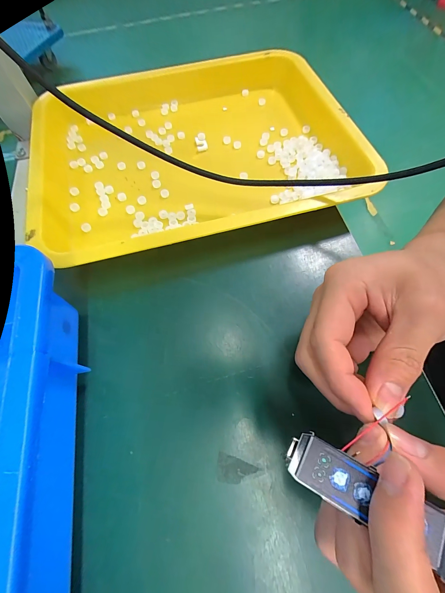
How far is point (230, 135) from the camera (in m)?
0.24
